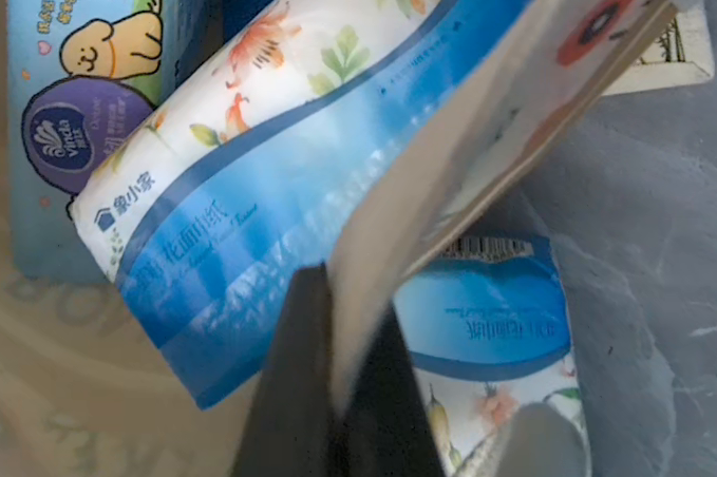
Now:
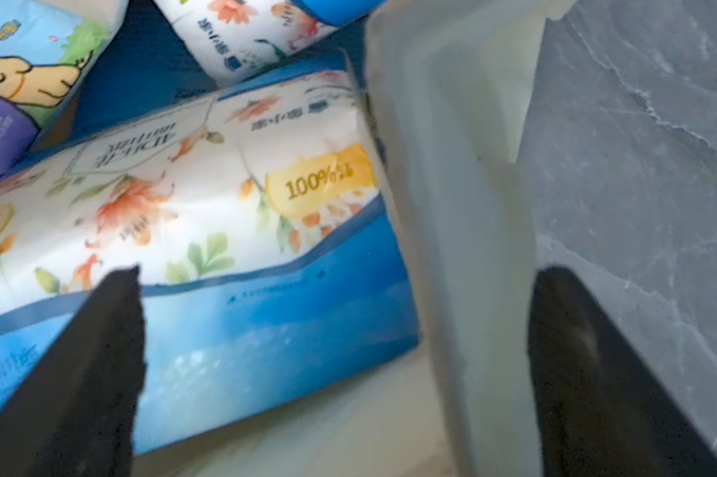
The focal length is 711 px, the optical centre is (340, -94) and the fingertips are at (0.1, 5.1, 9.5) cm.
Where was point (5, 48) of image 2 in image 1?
[81, 13]
